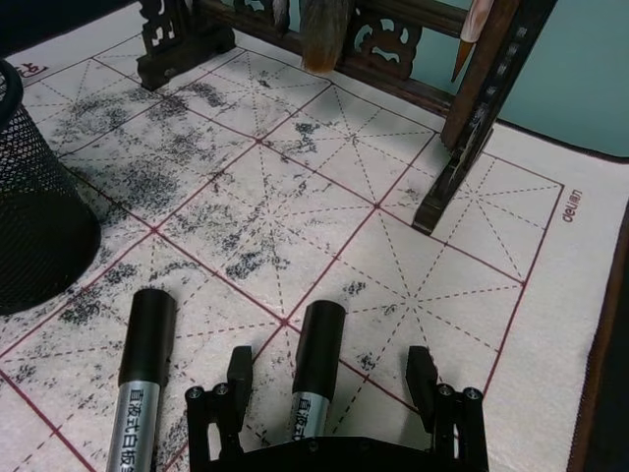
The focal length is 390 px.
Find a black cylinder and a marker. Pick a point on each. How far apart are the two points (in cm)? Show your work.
Black cylinder: pixel (49, 230), depth ~ 18.6 cm
Marker: pixel (147, 351), depth ~ 17.3 cm
Offset across the image ~ 7.6 cm
Depth offset = 18.6 - 17.3 = 1.3 cm
Distance = sqrt(offset across the image**2 + depth offset**2) = sqrt(7.6**2 + 1.3**2) = 7.7 cm
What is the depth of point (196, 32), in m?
0.322
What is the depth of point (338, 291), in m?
0.214
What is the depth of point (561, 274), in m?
0.226
